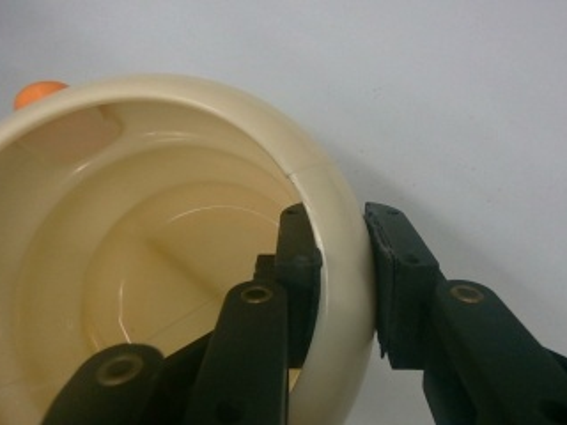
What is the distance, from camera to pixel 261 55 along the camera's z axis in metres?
0.212

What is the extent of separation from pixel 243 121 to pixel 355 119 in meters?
0.115

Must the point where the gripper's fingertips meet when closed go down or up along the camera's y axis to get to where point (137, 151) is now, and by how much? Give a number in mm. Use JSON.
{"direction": "up", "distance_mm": 30}

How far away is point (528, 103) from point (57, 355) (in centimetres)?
23.5

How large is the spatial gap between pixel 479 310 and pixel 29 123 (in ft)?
0.388

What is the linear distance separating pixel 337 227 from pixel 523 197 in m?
0.138

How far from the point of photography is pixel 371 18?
8.31 inches

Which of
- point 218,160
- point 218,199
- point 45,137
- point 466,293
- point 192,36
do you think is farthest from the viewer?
point 192,36

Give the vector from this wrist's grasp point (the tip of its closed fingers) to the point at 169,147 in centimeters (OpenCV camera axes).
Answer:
(-5.5, -3.1, 2.5)

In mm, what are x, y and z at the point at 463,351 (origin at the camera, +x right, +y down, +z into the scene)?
(27, 21, 56)

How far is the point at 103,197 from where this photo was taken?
5.87 inches

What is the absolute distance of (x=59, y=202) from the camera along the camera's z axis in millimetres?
140

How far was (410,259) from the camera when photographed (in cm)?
7.4

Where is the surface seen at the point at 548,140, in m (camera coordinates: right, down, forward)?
(0.131, -0.035, 0.182)

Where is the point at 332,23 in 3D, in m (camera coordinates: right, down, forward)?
(0.027, -0.105, 0.213)

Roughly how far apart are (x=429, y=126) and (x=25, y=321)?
189 millimetres

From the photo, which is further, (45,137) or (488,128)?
(488,128)

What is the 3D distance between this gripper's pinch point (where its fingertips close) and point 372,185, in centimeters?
8.3

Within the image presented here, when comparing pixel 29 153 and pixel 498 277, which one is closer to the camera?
pixel 29 153

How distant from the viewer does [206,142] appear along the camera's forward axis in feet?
0.427

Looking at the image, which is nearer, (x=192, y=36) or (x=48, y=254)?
(x=48, y=254)

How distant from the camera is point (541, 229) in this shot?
0.560ft

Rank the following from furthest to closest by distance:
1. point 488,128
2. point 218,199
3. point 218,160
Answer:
point 488,128, point 218,199, point 218,160

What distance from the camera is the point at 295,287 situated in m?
0.076

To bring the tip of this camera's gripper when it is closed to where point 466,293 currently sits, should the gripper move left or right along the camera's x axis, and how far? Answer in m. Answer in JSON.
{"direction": "right", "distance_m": 0.018}

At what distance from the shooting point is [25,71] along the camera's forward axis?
0.225 metres

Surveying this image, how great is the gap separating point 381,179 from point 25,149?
14.2cm
